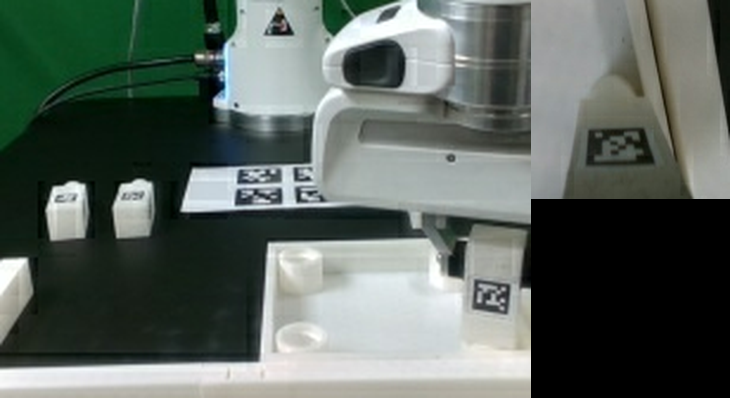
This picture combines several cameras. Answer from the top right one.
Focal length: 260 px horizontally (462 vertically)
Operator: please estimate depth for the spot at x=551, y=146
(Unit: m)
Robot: 0.144 m.
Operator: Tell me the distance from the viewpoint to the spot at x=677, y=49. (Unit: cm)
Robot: 11.9 cm.
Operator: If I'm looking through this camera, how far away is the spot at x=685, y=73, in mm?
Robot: 121 mm.
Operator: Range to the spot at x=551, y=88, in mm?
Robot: 140 mm.
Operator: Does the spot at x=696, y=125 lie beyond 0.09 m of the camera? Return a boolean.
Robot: True
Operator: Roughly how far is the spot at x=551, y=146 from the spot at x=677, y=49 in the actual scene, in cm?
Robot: 7.5 cm.
